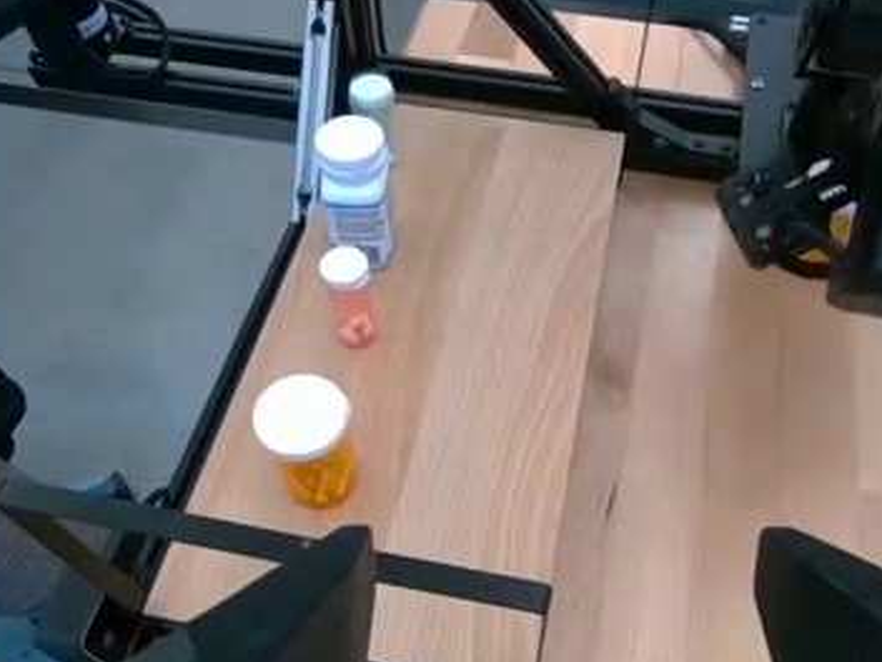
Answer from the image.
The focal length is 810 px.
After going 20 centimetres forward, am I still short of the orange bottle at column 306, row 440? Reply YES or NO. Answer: YES
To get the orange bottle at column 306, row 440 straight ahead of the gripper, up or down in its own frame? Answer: down
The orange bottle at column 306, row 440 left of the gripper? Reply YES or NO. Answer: YES
